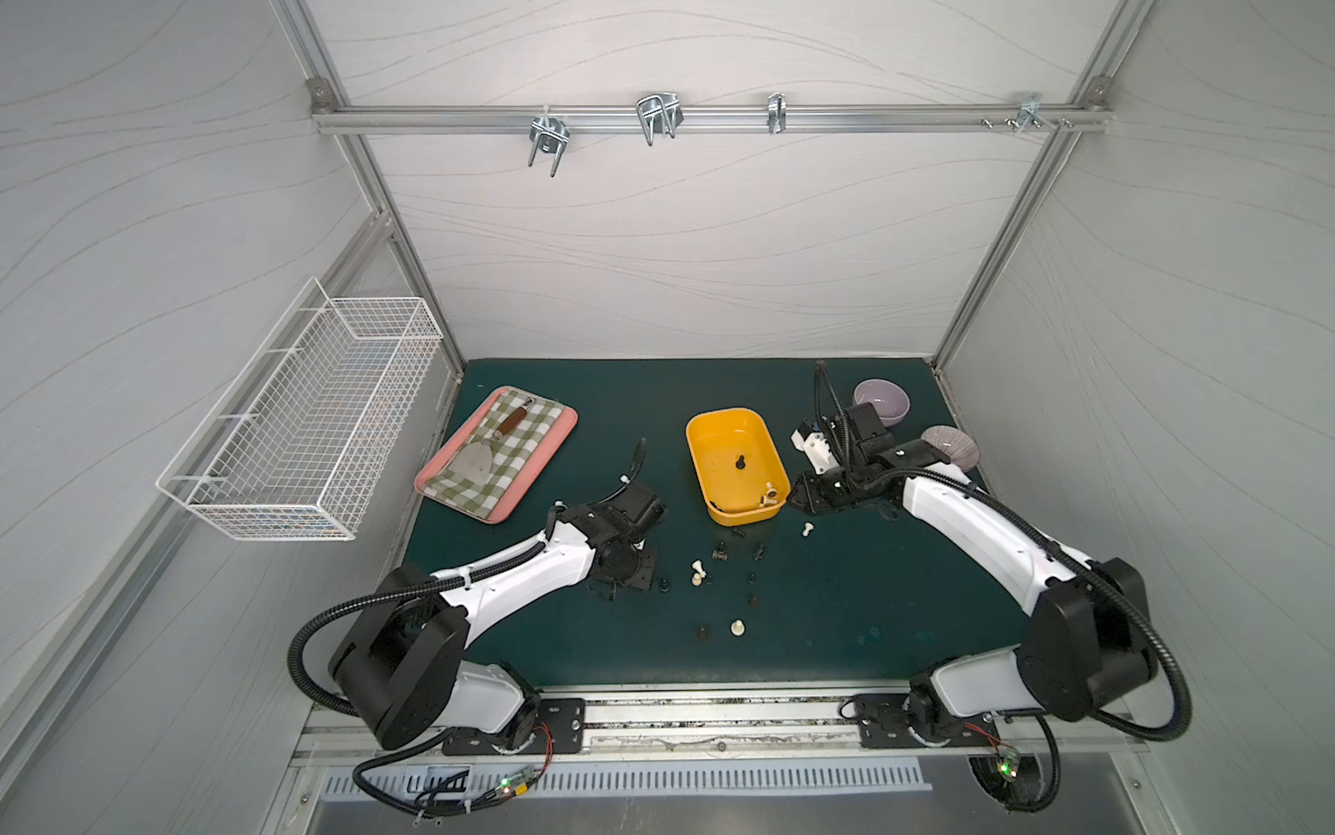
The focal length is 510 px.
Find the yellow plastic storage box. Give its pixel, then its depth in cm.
(742, 476), 104.2 cm
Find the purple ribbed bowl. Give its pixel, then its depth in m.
(959, 449), 1.045 m
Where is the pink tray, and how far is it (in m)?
(564, 426), 1.109 m
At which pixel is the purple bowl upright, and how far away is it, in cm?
(889, 403), 112.0 cm
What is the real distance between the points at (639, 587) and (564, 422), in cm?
46.1
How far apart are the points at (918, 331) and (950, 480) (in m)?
0.754
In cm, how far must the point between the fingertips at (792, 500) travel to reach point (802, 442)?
11.1
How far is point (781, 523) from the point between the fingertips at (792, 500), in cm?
12.0
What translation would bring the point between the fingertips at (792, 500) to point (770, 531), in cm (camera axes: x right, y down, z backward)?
-2.1, 7.6, -9.7
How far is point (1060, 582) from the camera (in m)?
0.446
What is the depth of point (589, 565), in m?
0.599
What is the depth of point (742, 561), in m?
0.915
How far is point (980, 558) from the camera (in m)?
0.521
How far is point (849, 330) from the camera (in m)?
1.205
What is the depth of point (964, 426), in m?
1.177
